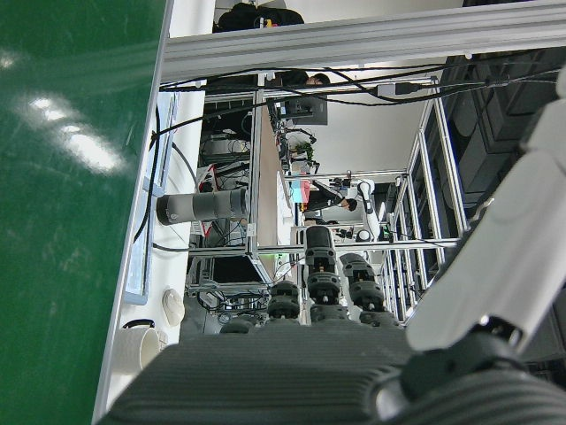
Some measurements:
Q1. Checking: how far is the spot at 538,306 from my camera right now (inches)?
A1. 3.0

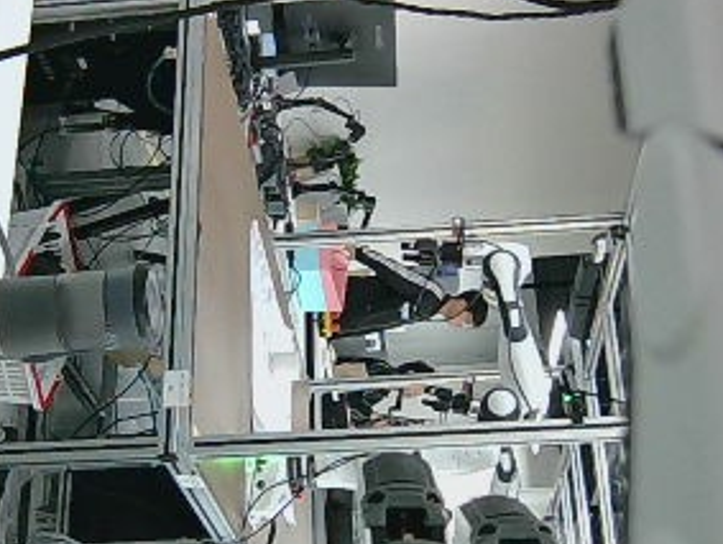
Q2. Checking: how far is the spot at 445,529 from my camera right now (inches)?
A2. 9.9

